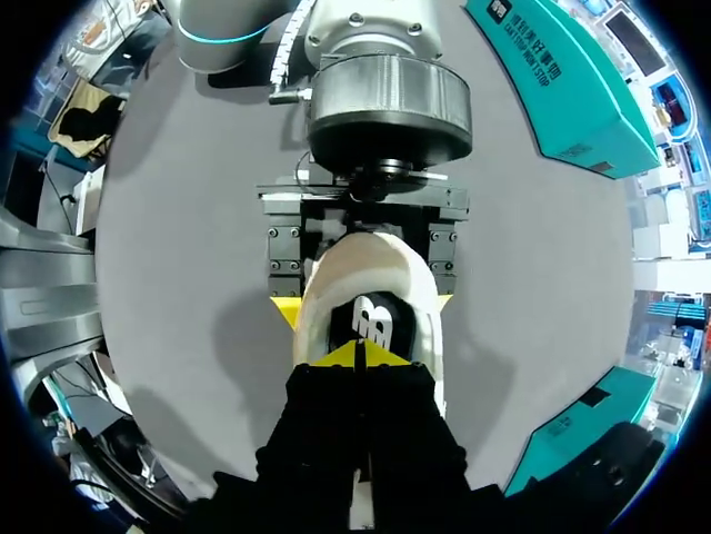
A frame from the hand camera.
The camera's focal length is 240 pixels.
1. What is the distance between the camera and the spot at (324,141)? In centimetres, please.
roughly 7.4 cm
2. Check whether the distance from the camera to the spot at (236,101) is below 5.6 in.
no
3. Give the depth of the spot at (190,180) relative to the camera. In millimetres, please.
roughly 187 mm
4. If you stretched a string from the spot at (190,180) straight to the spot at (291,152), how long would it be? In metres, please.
roughly 0.111 m
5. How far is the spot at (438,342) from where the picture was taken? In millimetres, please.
roughly 107 mm
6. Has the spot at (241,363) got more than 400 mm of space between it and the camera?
no
